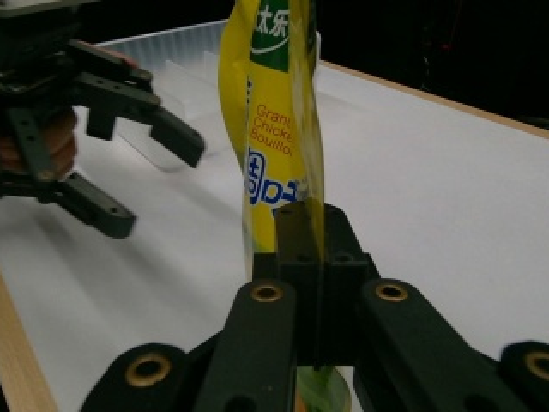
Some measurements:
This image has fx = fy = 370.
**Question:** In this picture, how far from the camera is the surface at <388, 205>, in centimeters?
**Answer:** around 32.6 cm

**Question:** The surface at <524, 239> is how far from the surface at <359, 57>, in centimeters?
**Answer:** around 158.7 cm

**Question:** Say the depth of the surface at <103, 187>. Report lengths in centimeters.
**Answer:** around 34.5 cm

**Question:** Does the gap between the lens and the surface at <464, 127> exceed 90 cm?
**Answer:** no

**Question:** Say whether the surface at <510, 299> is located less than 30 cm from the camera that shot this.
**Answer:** yes

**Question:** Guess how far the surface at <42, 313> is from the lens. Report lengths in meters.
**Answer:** around 0.237 m

